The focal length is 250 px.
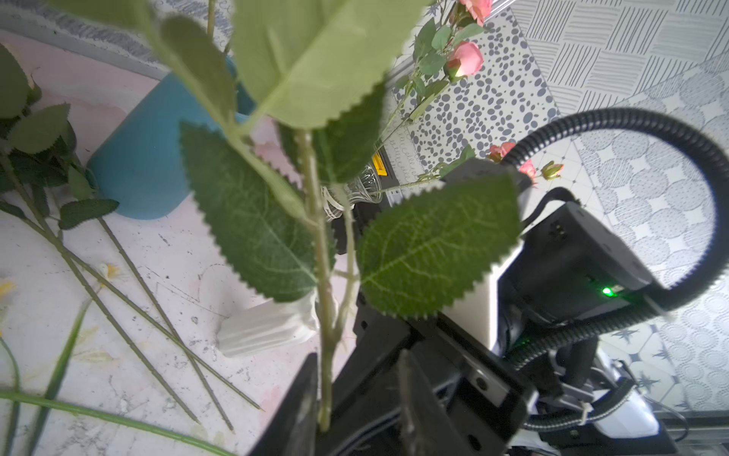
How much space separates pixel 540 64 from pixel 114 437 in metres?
0.945

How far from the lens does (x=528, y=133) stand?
0.637 meters

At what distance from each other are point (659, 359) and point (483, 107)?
2.284ft

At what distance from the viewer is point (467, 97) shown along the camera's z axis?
69.2cm

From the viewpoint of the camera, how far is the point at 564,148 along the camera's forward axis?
608 mm

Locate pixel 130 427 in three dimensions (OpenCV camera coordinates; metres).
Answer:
(-0.235, 0.198, 0.262)

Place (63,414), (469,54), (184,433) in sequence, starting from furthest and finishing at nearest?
(469,54)
(184,433)
(63,414)

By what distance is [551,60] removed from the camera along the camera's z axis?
1.973 ft

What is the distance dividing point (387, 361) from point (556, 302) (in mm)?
108

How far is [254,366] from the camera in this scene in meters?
0.392

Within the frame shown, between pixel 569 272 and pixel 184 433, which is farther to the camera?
pixel 184 433

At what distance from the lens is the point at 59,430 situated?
8.89 inches

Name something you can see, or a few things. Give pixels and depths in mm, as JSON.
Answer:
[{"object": "blue vase", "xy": [150, 158], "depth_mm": 256}, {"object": "stem", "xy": [325, 375], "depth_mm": 99}]

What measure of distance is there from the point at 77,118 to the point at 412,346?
451 millimetres

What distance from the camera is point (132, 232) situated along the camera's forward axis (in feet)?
1.050

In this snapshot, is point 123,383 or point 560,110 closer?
point 123,383

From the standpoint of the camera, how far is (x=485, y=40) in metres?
0.661

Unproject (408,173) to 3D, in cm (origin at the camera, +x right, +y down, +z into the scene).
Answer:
(15.3, -14.1, 79.0)
